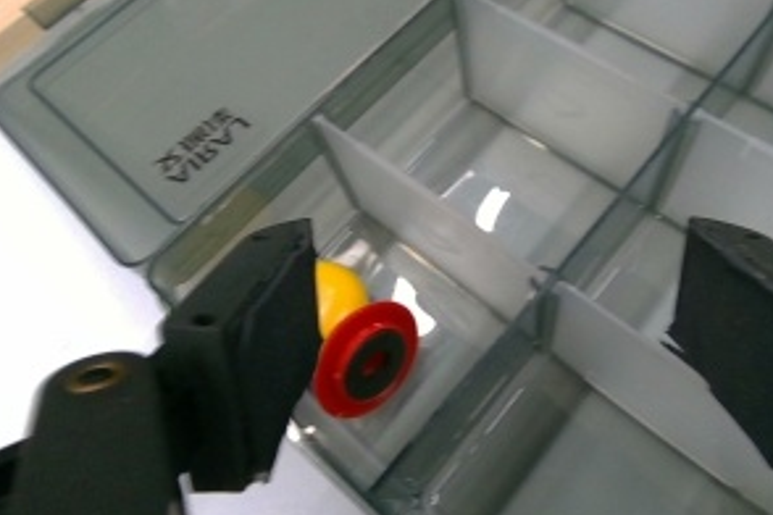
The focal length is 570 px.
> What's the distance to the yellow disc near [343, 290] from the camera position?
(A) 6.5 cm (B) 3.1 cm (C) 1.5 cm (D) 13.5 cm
D
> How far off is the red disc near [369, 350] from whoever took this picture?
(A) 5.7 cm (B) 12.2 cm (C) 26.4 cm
B
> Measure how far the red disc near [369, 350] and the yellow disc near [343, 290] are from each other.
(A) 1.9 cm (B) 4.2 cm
A
